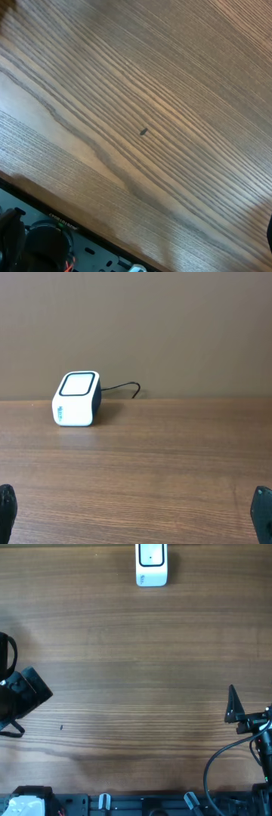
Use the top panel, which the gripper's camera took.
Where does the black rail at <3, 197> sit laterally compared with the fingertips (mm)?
left by 188 millimetres
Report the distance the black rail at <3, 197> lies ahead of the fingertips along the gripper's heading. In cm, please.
18.2 centimetres
